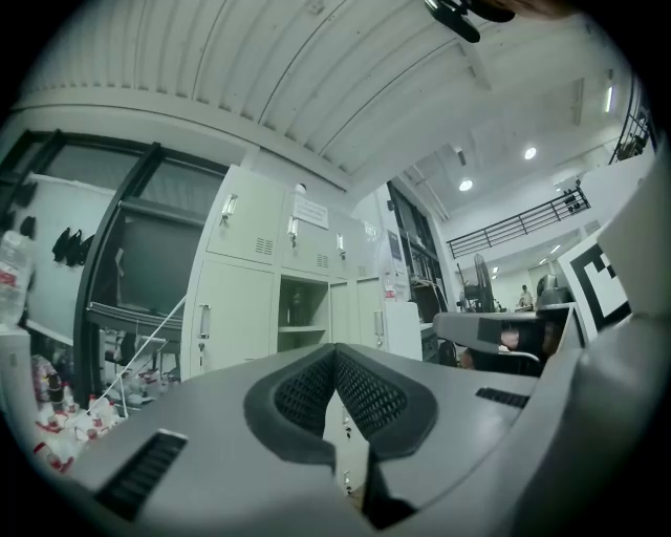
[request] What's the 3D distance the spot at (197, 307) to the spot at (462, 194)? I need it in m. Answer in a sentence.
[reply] From the spot at (197, 307) to the spot at (462, 194) it is 7.504 m.
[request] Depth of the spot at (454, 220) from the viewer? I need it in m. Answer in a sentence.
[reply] Along the camera's viewing axis, the spot at (454, 220) is 5.374 m out.
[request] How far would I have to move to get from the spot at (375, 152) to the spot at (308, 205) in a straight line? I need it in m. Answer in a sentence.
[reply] The actual distance between the spot at (375, 152) and the spot at (308, 205) is close to 1.496 m.
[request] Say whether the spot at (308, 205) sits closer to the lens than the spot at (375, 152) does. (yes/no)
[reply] Yes
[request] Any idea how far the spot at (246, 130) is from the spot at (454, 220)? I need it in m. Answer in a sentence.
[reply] As the crow flies, the spot at (246, 130) to the spot at (454, 220) is 7.088 m.
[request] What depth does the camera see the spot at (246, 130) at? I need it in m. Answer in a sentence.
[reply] The z-distance from the camera to the spot at (246, 130) is 1.145 m.
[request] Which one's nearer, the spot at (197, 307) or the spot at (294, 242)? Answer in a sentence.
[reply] The nearer to the camera, of the spot at (197, 307) and the spot at (294, 242), is the spot at (197, 307).
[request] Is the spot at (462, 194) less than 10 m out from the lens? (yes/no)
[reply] Yes
